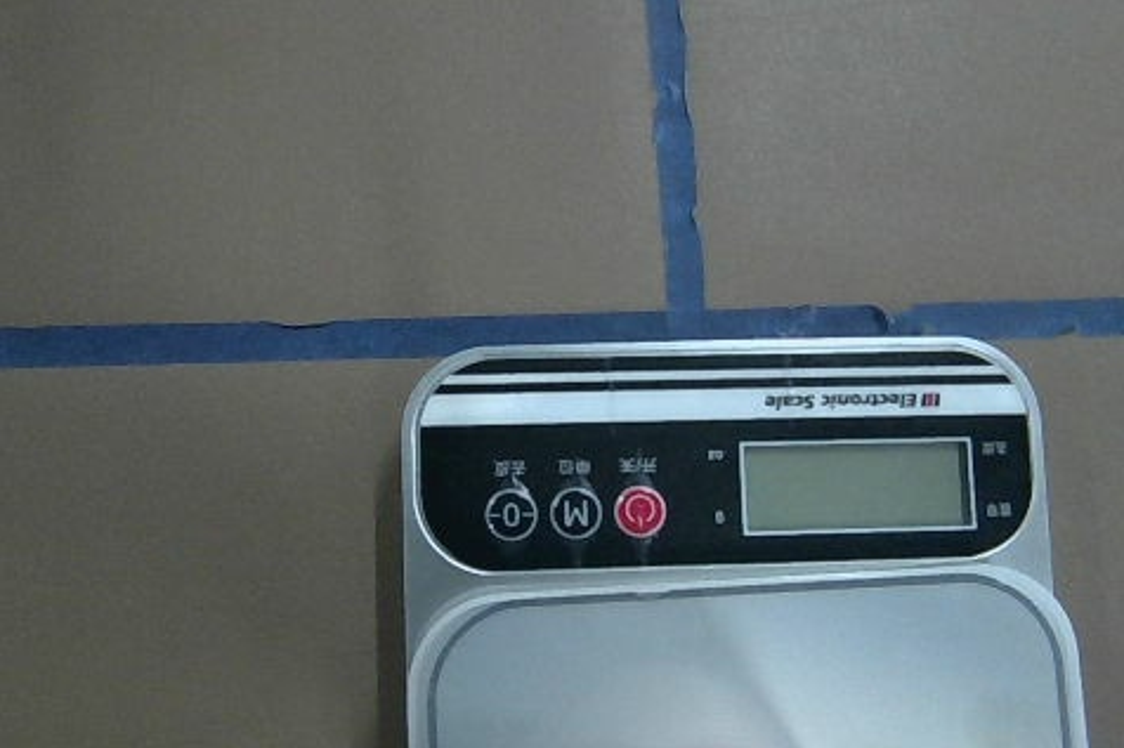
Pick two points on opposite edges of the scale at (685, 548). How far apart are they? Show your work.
Physical size ≈ 14.3 cm
Opposite edges: (409, 684), (1077, 664)
Size in pixels = √((1077 − 409)² + (684 − 664)²) = 668 px
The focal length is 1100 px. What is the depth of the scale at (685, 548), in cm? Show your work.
Distance from the camera = focal length × physical size ÷ size in pixels = 1100 × 14.3 ÷ 668 = 23.5 cm
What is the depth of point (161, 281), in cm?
26.6
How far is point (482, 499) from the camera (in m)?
0.247
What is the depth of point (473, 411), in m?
0.248
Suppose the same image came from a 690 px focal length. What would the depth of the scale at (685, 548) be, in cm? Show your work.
Distance from the camera = focal length × physical size ÷ size in pixels = 690 × 14.3 ÷ 668 = 14.8 cm
